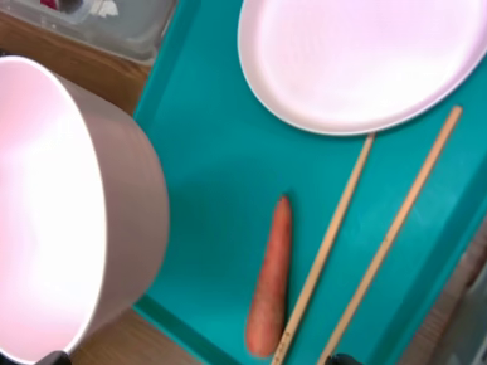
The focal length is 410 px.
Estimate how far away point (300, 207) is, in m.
0.330
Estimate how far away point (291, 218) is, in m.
0.325
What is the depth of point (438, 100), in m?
0.266
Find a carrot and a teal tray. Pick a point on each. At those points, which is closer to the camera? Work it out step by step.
Carrot: pixel (267, 312), depth ≈ 31.5 cm
Teal tray: pixel (239, 157), depth ≈ 35.9 cm
Compare the depths: 31.5 < 35.9
Closer to the camera: carrot
